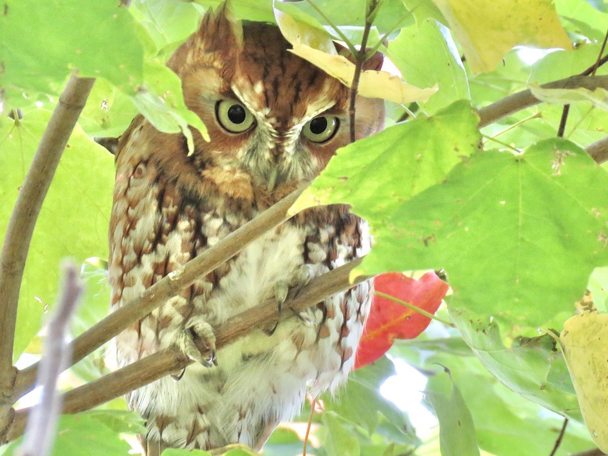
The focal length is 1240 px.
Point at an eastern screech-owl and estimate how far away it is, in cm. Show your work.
Pixel: (217, 200)
Endpoints: (221, 445), (255, 24)
Size in the image = √((255 − 221)² + (445 − 24)²) = 422 px
Real size ≈ 17.5 cm
Distance from the camera = focal length × real size ÷ size in the image = 1240 × 17.5 ÷ 422 = 51.4 cm
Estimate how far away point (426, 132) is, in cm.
33.6
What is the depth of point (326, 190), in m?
0.329
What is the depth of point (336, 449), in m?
0.448
